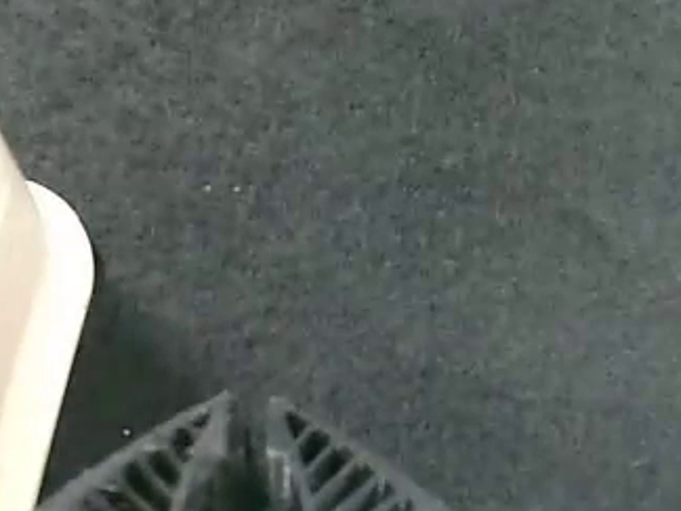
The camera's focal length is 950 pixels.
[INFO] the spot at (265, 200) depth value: 17.1 centimetres
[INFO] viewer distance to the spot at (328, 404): 16.1 centimetres
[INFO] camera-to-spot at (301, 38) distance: 18.2 centimetres
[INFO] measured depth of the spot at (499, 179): 17.7 centimetres
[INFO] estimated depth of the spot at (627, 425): 16.4 centimetres
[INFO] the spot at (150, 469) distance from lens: 11.2 centimetres
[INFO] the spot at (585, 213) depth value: 17.6 centimetres
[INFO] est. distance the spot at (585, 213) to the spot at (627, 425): 3.9 centimetres
